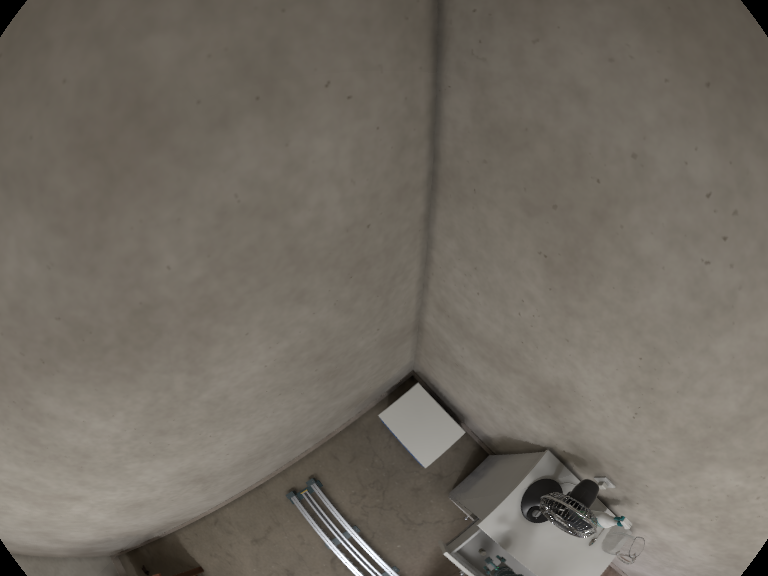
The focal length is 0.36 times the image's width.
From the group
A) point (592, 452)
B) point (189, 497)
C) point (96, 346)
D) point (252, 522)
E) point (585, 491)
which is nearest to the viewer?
point (96, 346)

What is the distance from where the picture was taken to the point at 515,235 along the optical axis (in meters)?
0.569

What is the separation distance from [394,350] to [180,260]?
1169 millimetres

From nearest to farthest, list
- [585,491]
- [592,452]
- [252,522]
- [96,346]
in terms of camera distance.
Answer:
[96,346] → [585,491] → [592,452] → [252,522]

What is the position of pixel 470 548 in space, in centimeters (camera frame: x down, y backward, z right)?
(120.7, -83.0, 40.1)

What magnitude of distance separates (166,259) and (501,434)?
1647mm

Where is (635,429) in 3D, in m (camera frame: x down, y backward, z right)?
(0.395, -0.469, 0.702)

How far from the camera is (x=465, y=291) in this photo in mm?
872

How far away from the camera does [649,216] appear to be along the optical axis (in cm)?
28.2

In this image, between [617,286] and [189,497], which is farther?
[189,497]

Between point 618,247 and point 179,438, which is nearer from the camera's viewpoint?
point 618,247

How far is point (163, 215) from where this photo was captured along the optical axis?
0.310 metres

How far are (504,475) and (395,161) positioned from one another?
1488 millimetres

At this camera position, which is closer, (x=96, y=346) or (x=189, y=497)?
(x=96, y=346)

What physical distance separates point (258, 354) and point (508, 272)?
693 mm

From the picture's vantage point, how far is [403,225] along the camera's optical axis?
745 mm

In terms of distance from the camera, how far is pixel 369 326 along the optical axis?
1.020 metres

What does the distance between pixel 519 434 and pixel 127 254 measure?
1552 millimetres

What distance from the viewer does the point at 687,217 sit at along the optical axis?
0.220 m

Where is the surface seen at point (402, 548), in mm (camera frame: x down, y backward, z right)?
(1852, -1343, 132)

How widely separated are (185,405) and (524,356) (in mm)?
1029

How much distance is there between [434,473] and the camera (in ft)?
5.478

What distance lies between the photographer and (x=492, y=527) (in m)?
0.765
